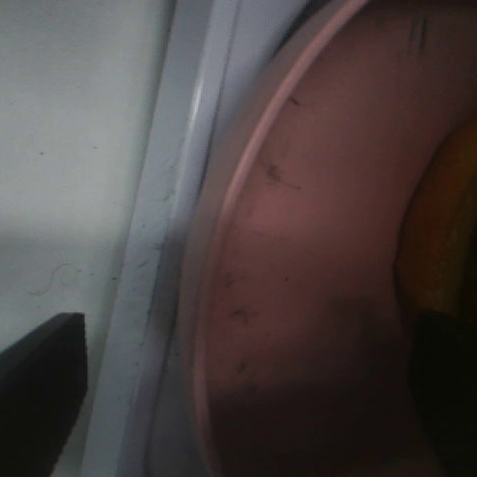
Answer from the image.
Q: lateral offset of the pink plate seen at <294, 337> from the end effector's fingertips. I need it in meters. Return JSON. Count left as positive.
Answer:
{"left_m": -0.016}
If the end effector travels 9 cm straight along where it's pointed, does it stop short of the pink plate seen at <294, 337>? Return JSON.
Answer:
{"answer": false}
